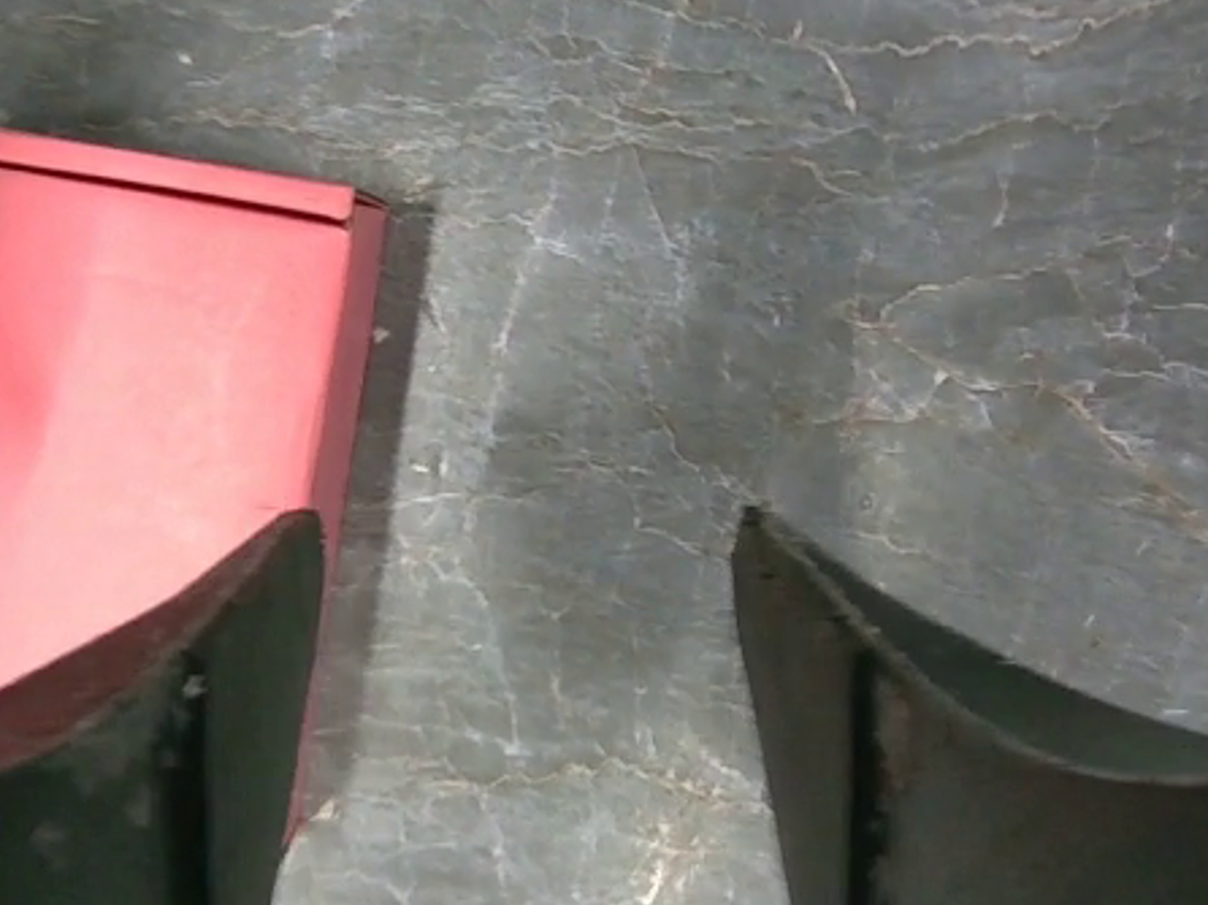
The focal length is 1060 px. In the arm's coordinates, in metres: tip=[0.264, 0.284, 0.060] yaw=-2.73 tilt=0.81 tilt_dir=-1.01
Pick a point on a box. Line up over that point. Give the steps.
Box: pixel (123, 348)
Where the gripper would land: (568, 487)
Error right in the image ≈ -0.071 m
Error up in the image ≈ 0.028 m
Image right, in the arm's axes = (cos(yaw), sin(yaw)) = (cos(-2.73), sin(-2.73)) = (-0.916, -0.400)
Image up, in the arm's axes = (-sin(yaw), cos(yaw)) = (0.400, -0.916)
Move = error right × image right + error up × image up = -0.071 × (-0.916, -0.400) + 0.028 × (0.400, -0.916) = (0.076, 0.003) m
New position = tip + move = (0.264, 0.284) + (0.076, 0.003) = (0.340, 0.287) m
Distance to move = √(0.076² + 0.003²) = 0.076 m
Lined up to begin with (within 0.02 m)? 0.076 ≥ 0.02, so no
